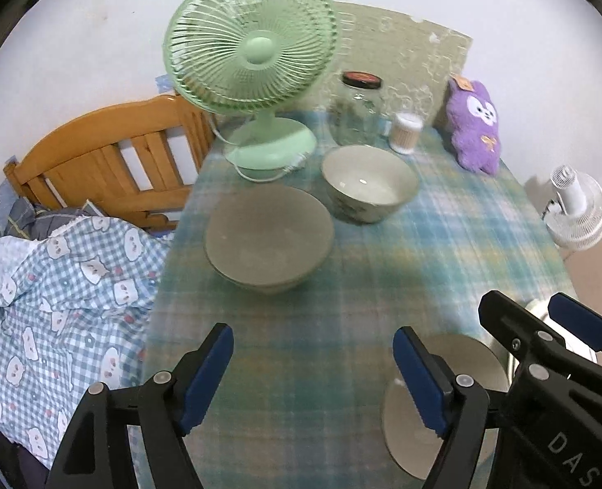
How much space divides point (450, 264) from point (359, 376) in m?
0.196

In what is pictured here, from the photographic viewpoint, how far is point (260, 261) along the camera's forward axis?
273 mm

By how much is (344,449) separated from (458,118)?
1.961 feet

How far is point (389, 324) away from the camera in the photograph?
0.834 feet

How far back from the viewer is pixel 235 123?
51.2 centimetres

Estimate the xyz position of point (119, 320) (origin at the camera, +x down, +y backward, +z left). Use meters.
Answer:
(0.154, -0.417, 0.389)

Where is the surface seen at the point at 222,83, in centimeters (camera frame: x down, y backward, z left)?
(-19.1, -24.5, 9.4)

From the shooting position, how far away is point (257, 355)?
0.236 metres

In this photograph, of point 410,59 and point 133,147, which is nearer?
point 410,59

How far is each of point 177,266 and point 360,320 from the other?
0.232m

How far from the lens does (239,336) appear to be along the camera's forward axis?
0.248 metres

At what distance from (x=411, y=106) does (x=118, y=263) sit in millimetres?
865

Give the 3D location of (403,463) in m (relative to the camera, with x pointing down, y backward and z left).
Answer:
(0.152, -0.116, -0.070)

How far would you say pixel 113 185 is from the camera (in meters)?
0.607

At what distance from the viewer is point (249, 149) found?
0.415 meters

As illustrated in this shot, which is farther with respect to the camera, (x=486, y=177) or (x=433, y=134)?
(x=433, y=134)

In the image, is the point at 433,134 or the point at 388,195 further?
the point at 433,134

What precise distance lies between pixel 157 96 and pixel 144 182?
0.291 metres

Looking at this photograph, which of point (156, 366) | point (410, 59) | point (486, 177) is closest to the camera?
point (156, 366)

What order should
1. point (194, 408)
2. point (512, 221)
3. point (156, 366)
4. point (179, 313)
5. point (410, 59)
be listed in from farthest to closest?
point (410, 59) > point (512, 221) > point (179, 313) > point (156, 366) > point (194, 408)

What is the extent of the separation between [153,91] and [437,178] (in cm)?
63.7

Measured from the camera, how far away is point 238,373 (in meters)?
0.224

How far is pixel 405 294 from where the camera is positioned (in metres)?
0.276
